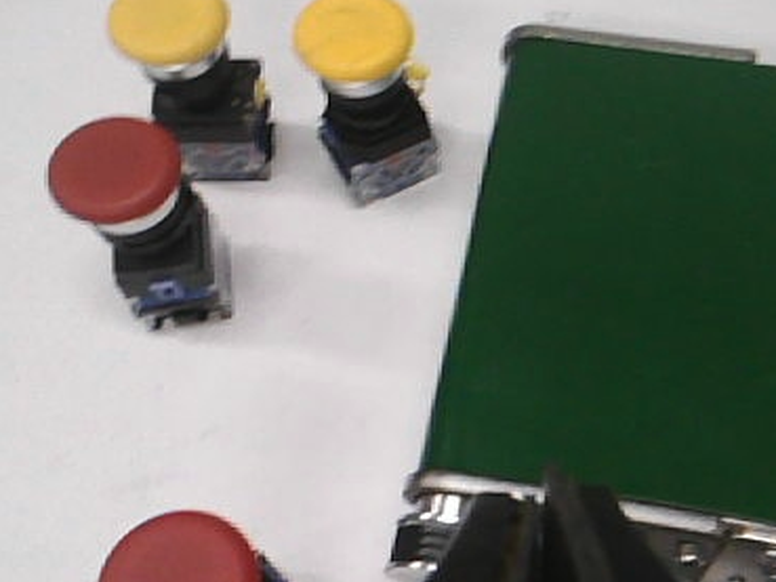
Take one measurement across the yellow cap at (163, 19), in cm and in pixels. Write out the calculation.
True size ~ 3.6 cm
Edge pixels: (110, 19), (228, 19)
Size in pixels = 228 - 110 = 118 px
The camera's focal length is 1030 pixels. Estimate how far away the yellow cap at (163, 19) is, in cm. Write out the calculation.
Depth = focal length * true size / size in pixels = 1030 * 3.6 / 118 = 31.4 cm
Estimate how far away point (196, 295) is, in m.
0.344
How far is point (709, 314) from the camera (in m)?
0.285
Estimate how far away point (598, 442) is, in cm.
26.8
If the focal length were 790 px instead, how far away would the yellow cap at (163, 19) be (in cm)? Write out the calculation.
Depth = focal length * true size / size in pixels = 790 * 3.6 / 118 = 24.1 cm
